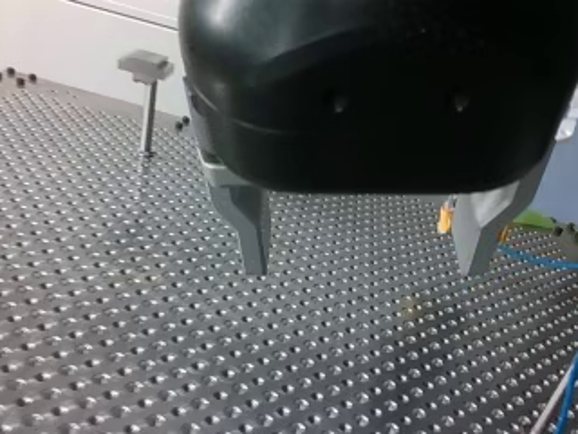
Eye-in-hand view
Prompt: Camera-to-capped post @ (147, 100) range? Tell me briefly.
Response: Roughly 60.6 cm from the viewpoint.

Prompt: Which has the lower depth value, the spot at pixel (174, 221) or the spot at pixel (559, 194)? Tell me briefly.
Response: The spot at pixel (174, 221), it seems.

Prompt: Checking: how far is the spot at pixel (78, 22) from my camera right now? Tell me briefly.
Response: Roughly 120.5 cm.

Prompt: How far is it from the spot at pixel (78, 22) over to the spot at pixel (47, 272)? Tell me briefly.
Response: Roughly 95.0 cm in a straight line.

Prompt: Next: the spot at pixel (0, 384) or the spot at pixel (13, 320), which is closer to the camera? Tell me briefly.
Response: The spot at pixel (0, 384) is nearer.

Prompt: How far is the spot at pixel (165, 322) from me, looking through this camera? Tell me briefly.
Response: The spot at pixel (165, 322) sits about 39.0 cm away.

